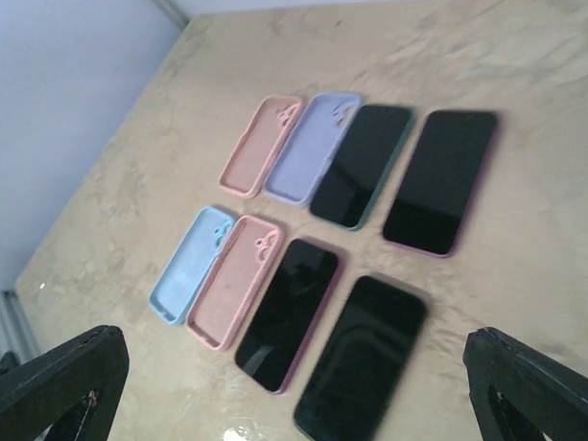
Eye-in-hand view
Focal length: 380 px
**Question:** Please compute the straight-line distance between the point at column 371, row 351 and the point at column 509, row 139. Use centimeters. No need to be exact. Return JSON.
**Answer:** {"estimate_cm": 22}

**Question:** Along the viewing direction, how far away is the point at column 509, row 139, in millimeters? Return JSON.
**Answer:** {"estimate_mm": 334}

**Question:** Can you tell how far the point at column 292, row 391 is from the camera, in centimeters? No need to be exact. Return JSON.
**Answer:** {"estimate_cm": 35}

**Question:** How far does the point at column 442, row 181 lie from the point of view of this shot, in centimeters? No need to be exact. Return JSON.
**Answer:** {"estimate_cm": 34}

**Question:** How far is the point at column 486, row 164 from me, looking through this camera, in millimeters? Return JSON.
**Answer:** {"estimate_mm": 335}

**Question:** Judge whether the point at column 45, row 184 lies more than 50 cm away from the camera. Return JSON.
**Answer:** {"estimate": true}

